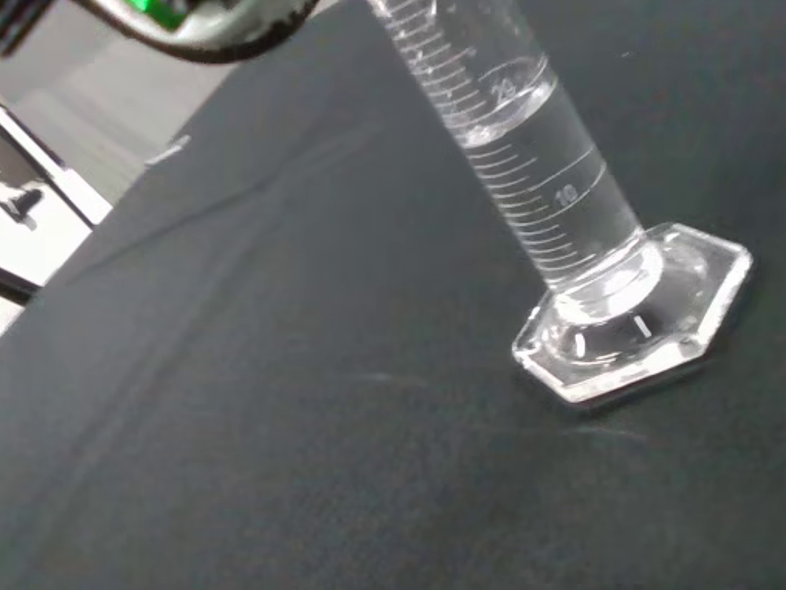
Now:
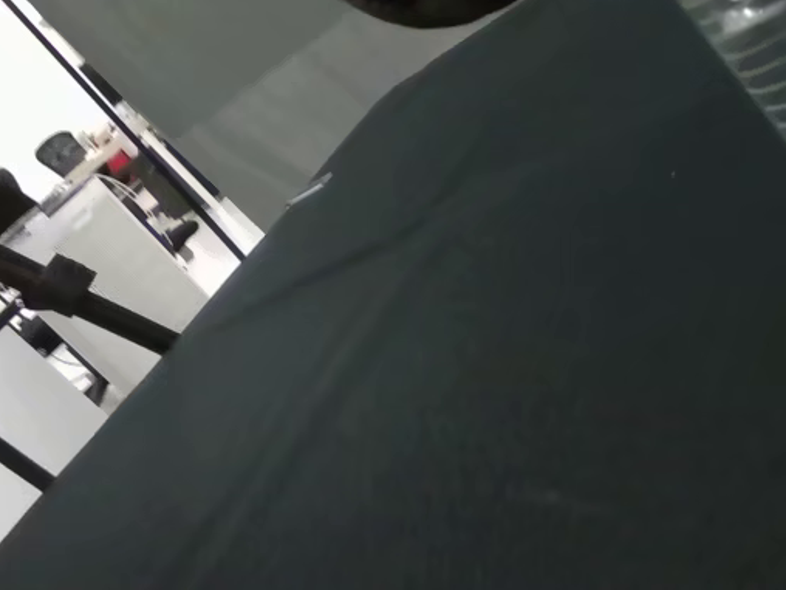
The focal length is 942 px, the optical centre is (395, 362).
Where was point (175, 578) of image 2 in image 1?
[60, 479]
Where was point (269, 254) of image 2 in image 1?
[134, 206]
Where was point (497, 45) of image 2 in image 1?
[342, 18]
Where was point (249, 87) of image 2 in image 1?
[97, 51]
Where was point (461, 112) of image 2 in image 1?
[310, 78]
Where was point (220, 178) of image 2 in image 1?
[64, 148]
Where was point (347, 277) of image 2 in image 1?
[207, 225]
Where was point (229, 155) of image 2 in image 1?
[77, 120]
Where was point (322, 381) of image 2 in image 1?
[188, 312]
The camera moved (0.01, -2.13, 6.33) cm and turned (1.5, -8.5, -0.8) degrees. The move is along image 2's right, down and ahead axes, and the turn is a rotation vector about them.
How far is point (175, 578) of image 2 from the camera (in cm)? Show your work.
Match in image 1: (60, 479)
Lens distortion: small
With the camera's turn undone = (60, 479) rotated by (-1.5, 8.5, 0.8) degrees = (208, 495)
Disparity in y = 495 - 578 = -83 px
Pixels from centre = 495 - 362 = 133 px
Depth = (focal length * move down - pixels from centre * move ahead) / disparity = (942 * (-2.13) - 133 * 6.33) / (-83) = (-2006.46 - 841.89) / (-83) = -2848.35 / (-83) = 34.3 cm
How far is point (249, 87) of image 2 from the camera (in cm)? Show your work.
Match in image 1: (97, 51)
Lens distortion: small
With the camera's turn undone = (97, 51) rotated by (-1.5, 8.5, 0.8) degrees = (251, 85)
Disparity in x = 251 - 249 = 2 px, too small to triangulate
Depth ≈ 219.9 cm
